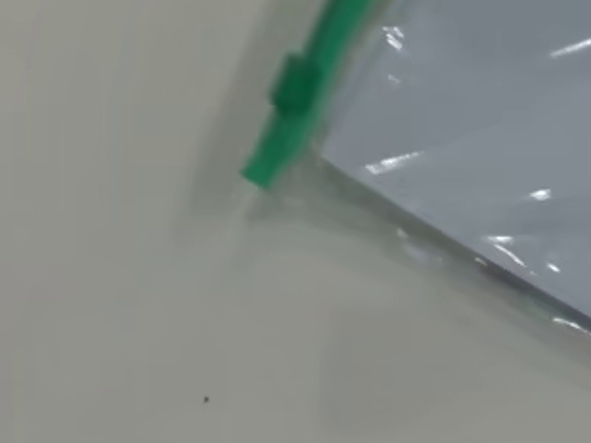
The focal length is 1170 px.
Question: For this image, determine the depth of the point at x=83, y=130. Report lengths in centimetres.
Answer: About 27.7 cm from the camera.

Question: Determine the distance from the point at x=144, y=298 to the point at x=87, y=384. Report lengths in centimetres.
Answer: Approximately 2.2 cm.

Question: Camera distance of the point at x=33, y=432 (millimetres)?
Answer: About 251 mm.

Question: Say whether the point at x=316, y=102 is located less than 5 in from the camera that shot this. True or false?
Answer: False.

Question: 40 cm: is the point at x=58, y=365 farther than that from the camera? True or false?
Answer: False.

